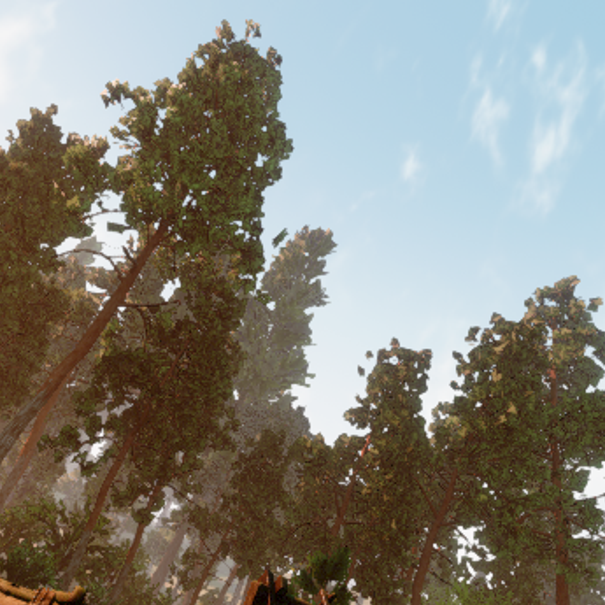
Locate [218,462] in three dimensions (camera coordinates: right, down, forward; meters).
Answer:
(-11.43, 21.30, 72.69)

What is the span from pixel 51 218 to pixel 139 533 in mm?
27371

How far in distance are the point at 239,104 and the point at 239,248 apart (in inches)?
552

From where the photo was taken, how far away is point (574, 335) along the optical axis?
69.2 meters

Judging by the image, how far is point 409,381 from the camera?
2273 inches

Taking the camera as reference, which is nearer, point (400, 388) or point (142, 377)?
point (142, 377)

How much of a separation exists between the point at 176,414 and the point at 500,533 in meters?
30.4

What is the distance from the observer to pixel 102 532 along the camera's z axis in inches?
1603

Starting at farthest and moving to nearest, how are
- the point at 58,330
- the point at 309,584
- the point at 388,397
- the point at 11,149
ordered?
the point at 58,330 > the point at 388,397 > the point at 11,149 > the point at 309,584

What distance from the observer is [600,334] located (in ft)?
223

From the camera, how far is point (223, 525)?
162 ft

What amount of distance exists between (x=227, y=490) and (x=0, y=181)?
137 ft

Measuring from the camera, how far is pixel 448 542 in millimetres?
60586

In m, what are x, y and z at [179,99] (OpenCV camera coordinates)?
(-10.60, -17.09, 47.60)

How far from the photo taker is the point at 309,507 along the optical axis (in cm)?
5079

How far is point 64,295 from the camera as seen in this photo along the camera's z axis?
168 feet

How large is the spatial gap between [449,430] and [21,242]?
4702 centimetres

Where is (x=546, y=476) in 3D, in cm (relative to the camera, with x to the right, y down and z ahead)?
(2177, 1589, 5250)

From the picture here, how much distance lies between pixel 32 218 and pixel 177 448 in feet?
76.9

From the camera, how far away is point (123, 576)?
41.8m

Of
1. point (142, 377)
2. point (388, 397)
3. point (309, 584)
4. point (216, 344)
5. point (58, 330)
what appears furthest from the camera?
point (58, 330)

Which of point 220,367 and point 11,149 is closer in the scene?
point 220,367

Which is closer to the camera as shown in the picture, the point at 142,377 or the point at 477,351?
the point at 142,377
